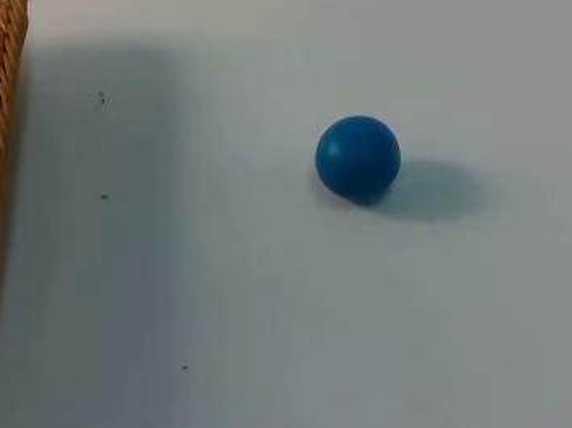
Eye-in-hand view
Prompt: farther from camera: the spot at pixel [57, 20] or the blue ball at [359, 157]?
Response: the spot at pixel [57, 20]

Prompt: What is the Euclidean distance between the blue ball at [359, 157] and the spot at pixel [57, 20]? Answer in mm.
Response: approx. 257 mm

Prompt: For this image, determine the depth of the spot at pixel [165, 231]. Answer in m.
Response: approx. 0.526 m

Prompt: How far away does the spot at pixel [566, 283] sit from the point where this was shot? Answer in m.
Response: approx. 0.496 m

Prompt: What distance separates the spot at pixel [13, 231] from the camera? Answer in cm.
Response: approx. 52.8 cm

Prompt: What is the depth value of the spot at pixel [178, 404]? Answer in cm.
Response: approx. 45.3 cm

